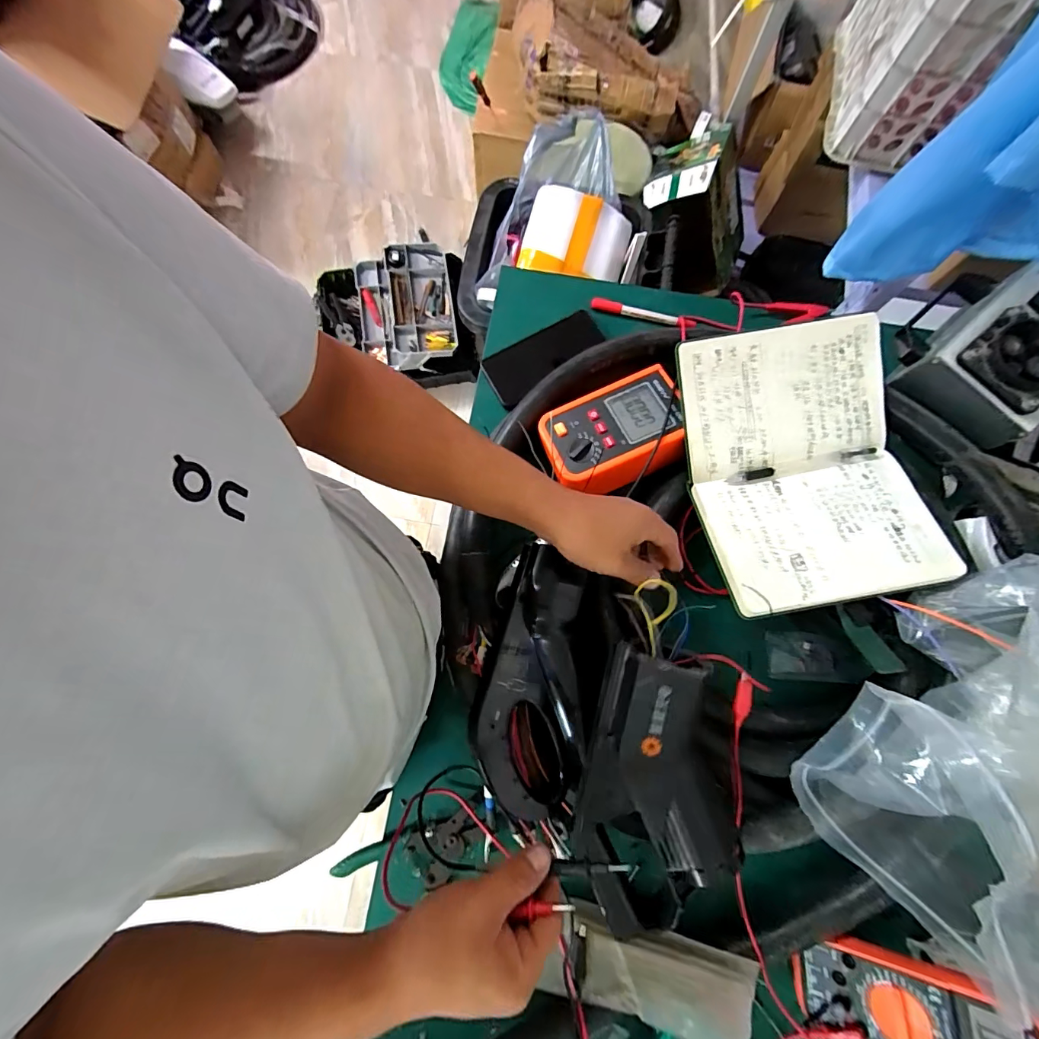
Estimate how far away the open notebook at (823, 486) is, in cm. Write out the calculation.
Opposite edges: (788, 325), (838, 604)
Physical size across the line of sight ≈ 28.2 cm
Size in pixels = √((838 − 788)² + (604 − 325)²) = 283 px
Focal length ≈ 440 px
Distance = focal length × physical size / size in pixels = 440 × 28.2 / 283 = 43.8 cm
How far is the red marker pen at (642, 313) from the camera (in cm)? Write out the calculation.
Opposite edges: (590, 302), (682, 324)
Physical size across the line of sight ≈ 12.7 cm
Size in pixels = √((682 − 590)² + (324 − 302)²) = 95 px
Distance = focal length × physical size / size in pixels = 440 × 12.7 / 95 = 58.8 cm
